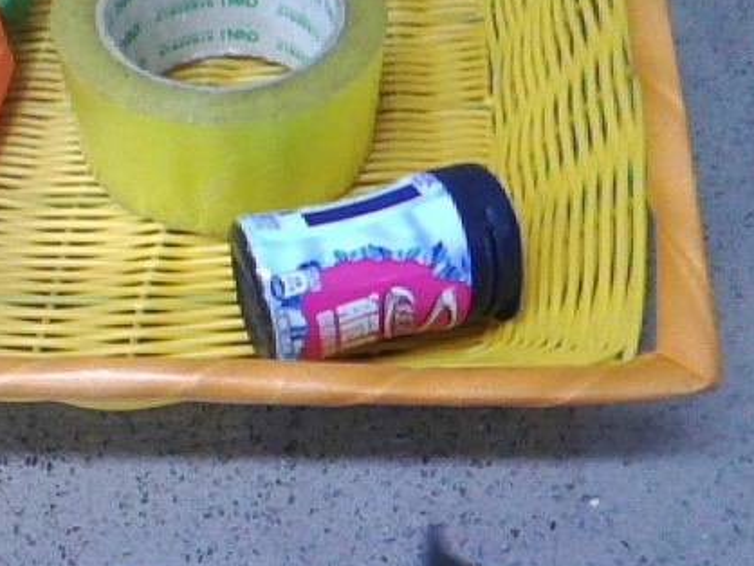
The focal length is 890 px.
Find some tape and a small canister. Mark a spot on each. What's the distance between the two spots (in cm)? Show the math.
Tape: pixel (220, 96), depth ≈ 27.2 cm
Small canister: pixel (374, 264), depth ≈ 24.7 cm
Gap across the image ≈ 7.0 cm
Depth gap = 27.2 − 24.7 = 2.5 cm
Distance = √(gap across the image² + depth gap²) = √(7.0² + 2.5²) = 7.4 cm
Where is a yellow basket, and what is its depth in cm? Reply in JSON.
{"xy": [670, 249], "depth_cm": 23.4}
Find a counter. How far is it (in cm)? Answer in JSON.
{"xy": [282, 502], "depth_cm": 26.7}
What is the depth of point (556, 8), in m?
0.315
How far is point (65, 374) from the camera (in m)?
0.213
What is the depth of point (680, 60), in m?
0.360
